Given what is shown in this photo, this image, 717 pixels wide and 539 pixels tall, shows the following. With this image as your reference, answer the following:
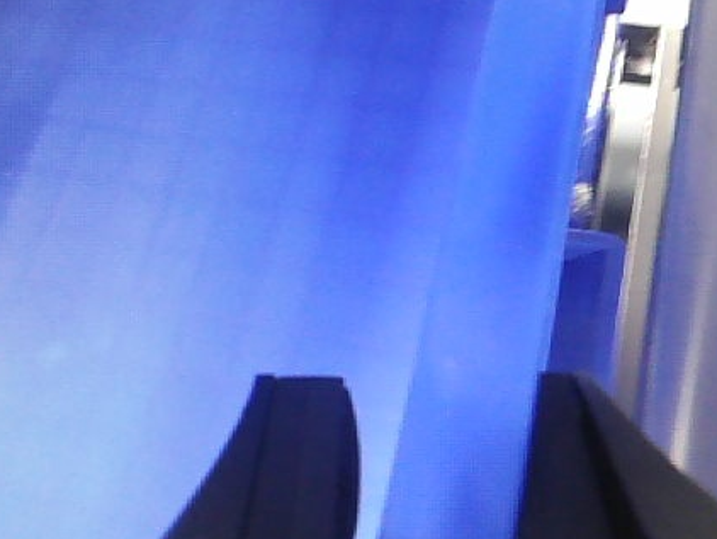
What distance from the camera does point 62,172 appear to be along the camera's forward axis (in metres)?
0.307

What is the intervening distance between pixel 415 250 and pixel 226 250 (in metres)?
0.065

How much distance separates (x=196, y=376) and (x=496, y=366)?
0.176 meters

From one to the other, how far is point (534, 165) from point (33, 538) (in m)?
0.187

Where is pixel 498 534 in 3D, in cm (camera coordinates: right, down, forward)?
(1.6, 3.0, 9.9)

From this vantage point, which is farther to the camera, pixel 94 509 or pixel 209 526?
pixel 94 509

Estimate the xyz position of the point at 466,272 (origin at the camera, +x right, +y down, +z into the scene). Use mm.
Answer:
(18, 1, 140)

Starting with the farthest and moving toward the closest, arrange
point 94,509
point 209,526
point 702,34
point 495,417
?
point 702,34, point 94,509, point 495,417, point 209,526

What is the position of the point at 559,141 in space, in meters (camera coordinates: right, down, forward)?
(0.038, -0.024, 0.154)

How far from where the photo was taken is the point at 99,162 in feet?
0.996

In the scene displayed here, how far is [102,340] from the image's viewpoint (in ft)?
0.937

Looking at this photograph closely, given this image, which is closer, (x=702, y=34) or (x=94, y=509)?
(x=94, y=509)

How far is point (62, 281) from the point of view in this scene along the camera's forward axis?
29.5cm

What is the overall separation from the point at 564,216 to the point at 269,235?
0.477 feet

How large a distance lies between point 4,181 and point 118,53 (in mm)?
63

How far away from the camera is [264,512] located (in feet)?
0.286

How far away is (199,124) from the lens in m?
0.305

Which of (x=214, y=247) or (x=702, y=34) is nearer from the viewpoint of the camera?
(x=214, y=247)

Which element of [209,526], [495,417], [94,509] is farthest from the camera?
[94,509]

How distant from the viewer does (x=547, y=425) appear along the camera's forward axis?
0.106m

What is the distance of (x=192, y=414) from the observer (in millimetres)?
281

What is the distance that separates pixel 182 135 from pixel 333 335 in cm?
9.5

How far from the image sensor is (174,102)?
0.311 meters
